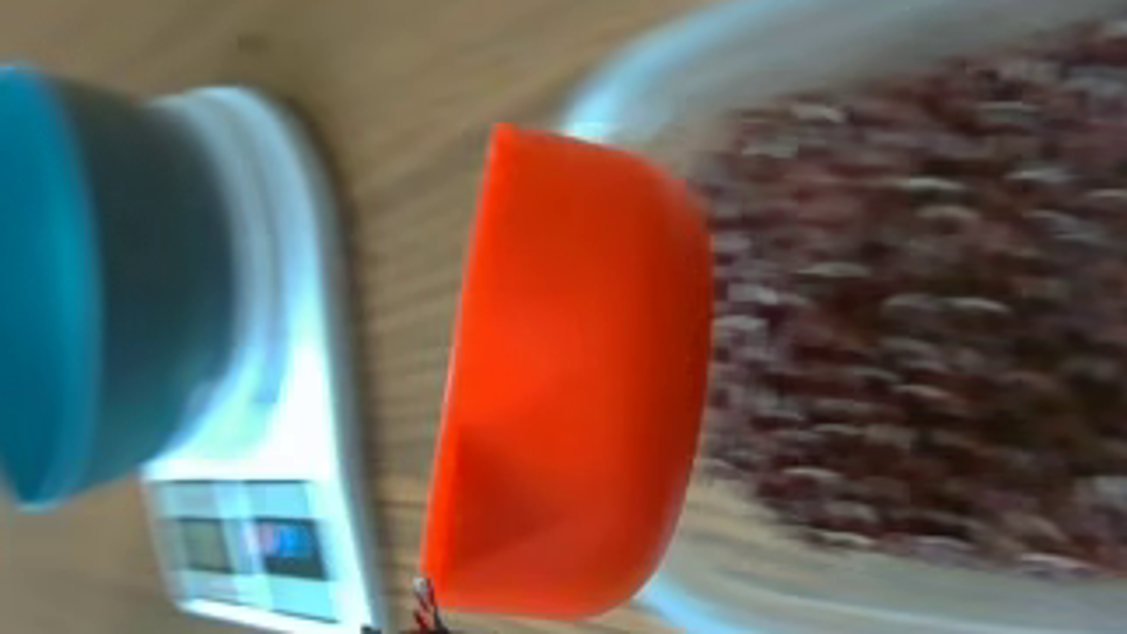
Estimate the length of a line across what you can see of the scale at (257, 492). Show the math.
Physical size ≈ 21.6 cm
Edge pixels: (215, 87), (270, 628)
Size in pixels = √((270 − 215)² + (628 − 87)²) = 544 px
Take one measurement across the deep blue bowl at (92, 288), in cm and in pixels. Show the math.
Physical size ≈ 13.7 cm
Edge pixels: (92, 89), (92, 485)
Size in pixels = 485 − 89 = 396 px
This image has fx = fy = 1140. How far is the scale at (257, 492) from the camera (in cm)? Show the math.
Distance from the camera = focal length × physical size ÷ size in pixels = 1140 × 21.6 ÷ 544 = 45.3 cm
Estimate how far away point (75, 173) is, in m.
0.364
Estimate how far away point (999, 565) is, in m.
0.200
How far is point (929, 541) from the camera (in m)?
0.212
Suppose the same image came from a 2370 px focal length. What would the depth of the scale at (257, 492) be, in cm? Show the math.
Distance from the camera = focal length × physical size ÷ size in pixels = 2370 × 21.6 ÷ 544 = 94.1 cm
